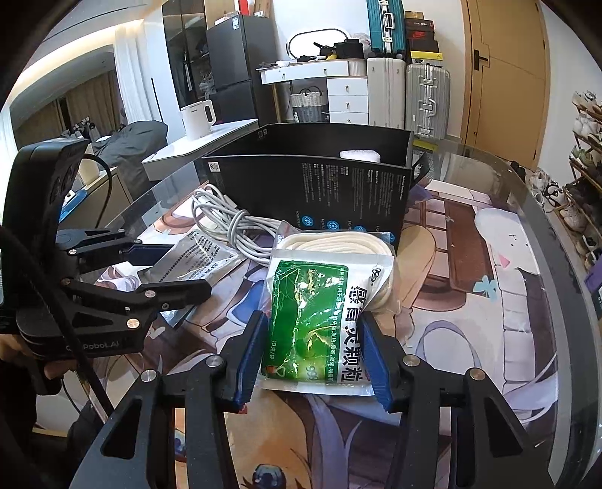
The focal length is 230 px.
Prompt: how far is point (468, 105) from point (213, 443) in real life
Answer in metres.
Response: 2.493 meters

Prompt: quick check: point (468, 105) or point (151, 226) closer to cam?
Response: Point (151, 226)

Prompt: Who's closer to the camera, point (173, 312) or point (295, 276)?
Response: Point (295, 276)

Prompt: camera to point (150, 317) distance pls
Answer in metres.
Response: 0.104 meters

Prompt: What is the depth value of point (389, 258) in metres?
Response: 0.124 meters

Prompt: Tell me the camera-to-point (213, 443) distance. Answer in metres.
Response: 0.040 meters

